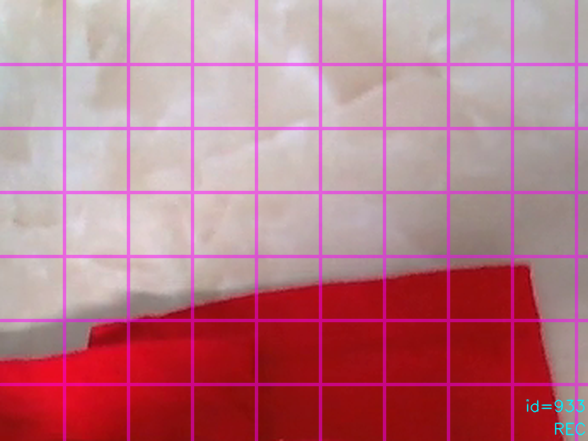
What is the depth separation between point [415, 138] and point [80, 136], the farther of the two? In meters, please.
approx. 0.040 m
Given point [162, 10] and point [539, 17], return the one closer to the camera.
point [539, 17]
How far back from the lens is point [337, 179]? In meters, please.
approx. 0.208 m
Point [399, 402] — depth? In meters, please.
approx. 0.180 m
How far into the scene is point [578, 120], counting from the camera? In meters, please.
approx. 0.188 m
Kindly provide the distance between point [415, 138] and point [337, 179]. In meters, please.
approx. 0.026 m
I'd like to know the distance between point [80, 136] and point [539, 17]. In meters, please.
approx. 0.156 m
